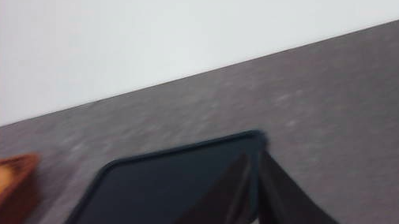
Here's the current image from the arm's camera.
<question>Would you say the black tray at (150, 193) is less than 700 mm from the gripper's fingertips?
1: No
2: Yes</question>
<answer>2</answer>
